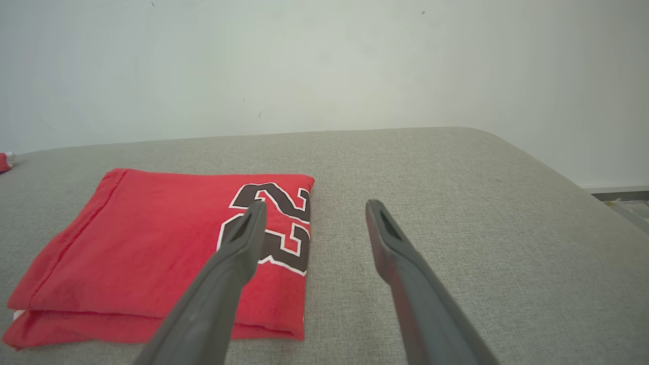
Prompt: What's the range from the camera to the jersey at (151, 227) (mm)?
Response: 201 mm

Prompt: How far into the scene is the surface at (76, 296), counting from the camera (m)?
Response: 0.165 m

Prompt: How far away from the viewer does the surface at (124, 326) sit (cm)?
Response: 16.3 cm

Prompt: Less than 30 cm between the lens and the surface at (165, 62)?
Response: No

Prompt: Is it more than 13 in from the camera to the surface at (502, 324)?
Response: No

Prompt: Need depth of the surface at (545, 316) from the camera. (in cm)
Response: 17.1 cm

